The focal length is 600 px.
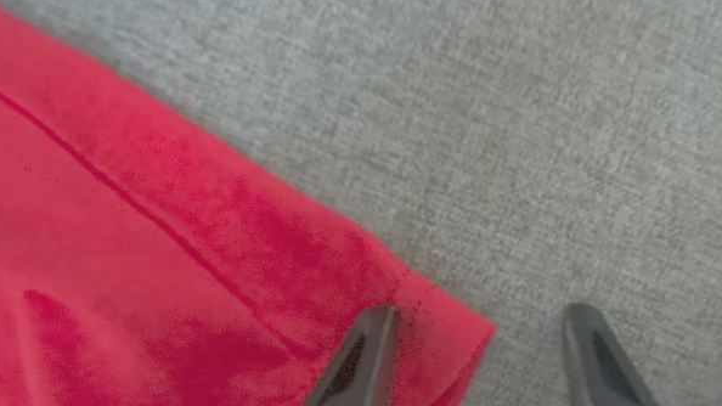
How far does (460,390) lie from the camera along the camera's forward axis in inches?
3.76

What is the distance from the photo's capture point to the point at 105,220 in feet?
0.347

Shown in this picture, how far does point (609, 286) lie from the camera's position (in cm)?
9.4

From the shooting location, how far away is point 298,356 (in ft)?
0.335

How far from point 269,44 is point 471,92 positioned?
32 millimetres

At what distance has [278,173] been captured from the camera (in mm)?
100

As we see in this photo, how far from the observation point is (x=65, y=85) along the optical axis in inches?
4.22

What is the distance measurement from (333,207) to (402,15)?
33mm

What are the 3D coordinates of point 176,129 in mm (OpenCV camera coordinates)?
(-28, -11, 104)

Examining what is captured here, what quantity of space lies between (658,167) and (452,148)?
0.035 m

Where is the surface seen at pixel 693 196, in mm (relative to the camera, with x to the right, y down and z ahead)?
(56, -2, 93)

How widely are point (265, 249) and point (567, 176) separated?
0.167 ft

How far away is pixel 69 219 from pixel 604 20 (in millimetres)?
92

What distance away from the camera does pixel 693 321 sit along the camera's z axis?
0.092m

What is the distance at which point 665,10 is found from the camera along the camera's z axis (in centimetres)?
9.6

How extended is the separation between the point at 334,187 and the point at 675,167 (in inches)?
2.24

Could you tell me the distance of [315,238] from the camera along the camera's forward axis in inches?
4.02

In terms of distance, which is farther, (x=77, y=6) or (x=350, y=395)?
(x=77, y=6)

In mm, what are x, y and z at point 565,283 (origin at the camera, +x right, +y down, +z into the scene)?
(34, 13, 95)

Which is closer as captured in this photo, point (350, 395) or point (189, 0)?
point (350, 395)
